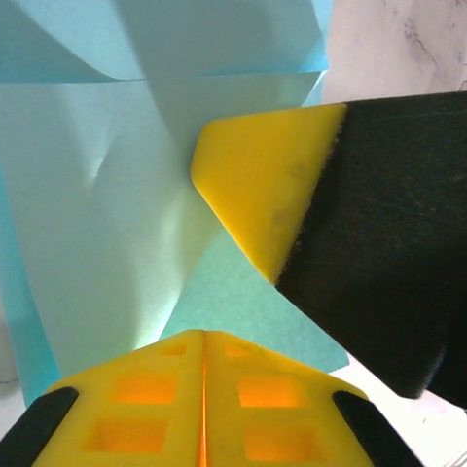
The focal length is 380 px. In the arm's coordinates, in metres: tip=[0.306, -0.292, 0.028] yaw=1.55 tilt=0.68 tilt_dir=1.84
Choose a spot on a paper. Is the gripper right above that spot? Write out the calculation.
Paper: pixel (115, 224)
Where the gripper would land: (169, 321)
Gap right in the image ≈ -0.014 m
Gap up in the image ≈ 0.032 m
Image right, in the arm's axes = (cos(yaw), sin(yaw)) = (cos(1.55), sin(1.55)) = (0.021, 1.000)
Image up, in the arm's axes = (-sin(yaw), cos(yaw)) = (-1.000, 0.021)
Move = gap right × image right + gap up × image up = -0.014 × (0.021, 1.000) + 0.032 × (-1.000, 0.021) = (-0.032, -0.013) m
Target = tip + move = (0.306, -0.292) + (-0.032, -0.013) = (0.274, -0.305) m
Length of the move = √((-0.032)² + (-0.013)²) = 0.035 m
Lined up (within 0.02 m)? 0.035 ≥ 0.02, so no
